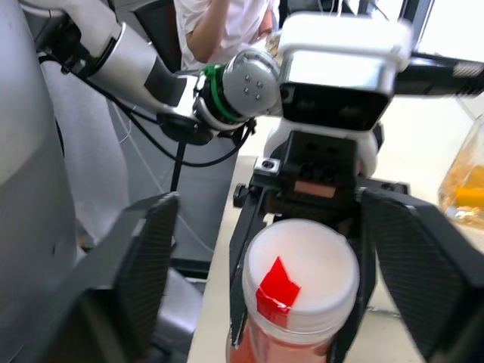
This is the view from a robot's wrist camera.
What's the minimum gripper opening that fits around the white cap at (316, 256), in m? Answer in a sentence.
A gripper closing on the white cap at (316, 256) needs an opening of about 0.037 m.
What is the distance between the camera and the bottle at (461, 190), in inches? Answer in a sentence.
The bottle at (461, 190) has a depth from the camera of 12.7 in.
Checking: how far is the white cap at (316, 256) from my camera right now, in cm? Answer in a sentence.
In this image, the depth of the white cap at (316, 256) is roughly 10.1 cm.
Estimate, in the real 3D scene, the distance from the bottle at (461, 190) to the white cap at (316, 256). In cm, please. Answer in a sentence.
The white cap at (316, 256) lies at a distance from the bottle at (461, 190) of about 30.8 cm.
